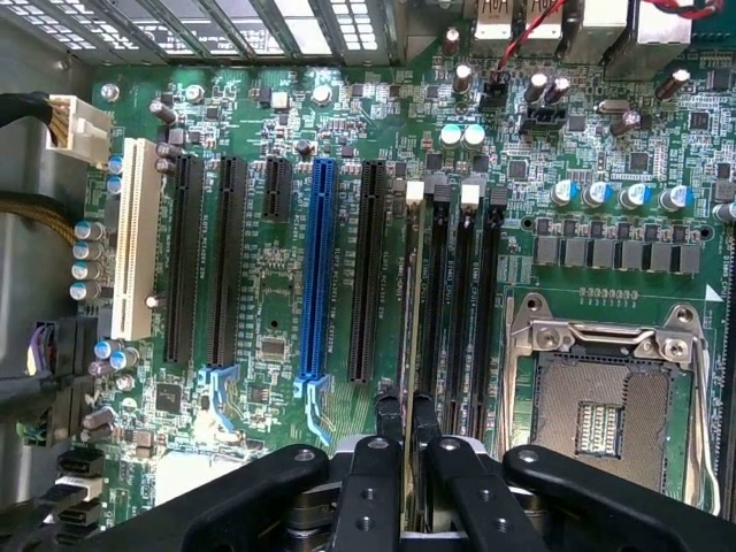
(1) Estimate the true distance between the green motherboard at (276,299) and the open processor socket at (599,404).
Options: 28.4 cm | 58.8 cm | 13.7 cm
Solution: 13.7 cm
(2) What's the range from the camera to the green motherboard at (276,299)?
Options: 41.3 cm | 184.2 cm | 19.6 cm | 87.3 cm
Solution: 19.6 cm
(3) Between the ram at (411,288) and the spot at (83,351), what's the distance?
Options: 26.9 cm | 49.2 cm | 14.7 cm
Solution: 14.7 cm
